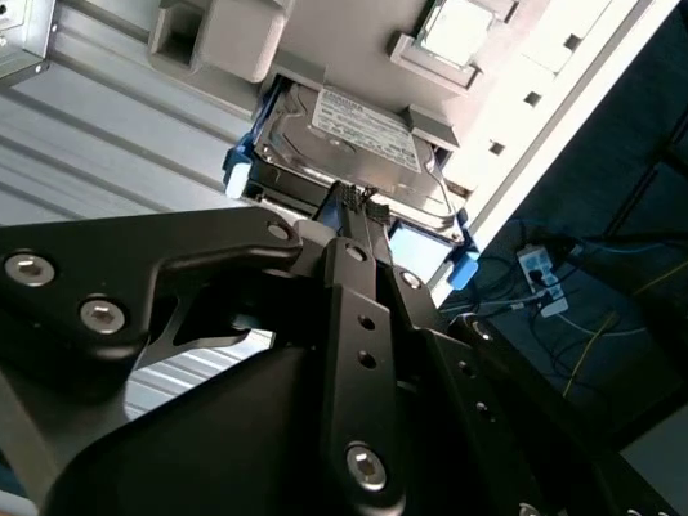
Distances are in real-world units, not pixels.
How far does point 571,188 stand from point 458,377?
1.299m

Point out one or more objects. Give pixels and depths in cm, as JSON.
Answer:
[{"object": "flat grey metal disk", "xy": [349, 140], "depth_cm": 25.6}]

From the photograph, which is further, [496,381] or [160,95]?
[160,95]

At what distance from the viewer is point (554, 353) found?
154.9cm

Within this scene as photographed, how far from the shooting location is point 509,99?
34.7 centimetres

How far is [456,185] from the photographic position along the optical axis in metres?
0.383

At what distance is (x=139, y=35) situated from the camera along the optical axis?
0.325 meters

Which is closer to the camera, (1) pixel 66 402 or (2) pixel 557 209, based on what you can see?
(1) pixel 66 402

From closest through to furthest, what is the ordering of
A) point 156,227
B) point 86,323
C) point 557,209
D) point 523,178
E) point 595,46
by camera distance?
1. point 86,323
2. point 156,227
3. point 595,46
4. point 523,178
5. point 557,209

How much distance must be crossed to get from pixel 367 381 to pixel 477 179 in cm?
32.2

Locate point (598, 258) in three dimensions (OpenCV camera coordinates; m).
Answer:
(0.661, 0.000, 1.348)

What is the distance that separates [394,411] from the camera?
77 mm

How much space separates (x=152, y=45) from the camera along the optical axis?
285mm

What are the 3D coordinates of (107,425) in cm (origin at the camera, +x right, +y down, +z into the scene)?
(-3.2, 2.3, 6.8)

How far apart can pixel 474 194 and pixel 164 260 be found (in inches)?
12.96

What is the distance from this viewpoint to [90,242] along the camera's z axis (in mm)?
81

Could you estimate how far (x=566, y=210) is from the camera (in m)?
1.293

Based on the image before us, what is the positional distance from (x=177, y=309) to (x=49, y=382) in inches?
1.14
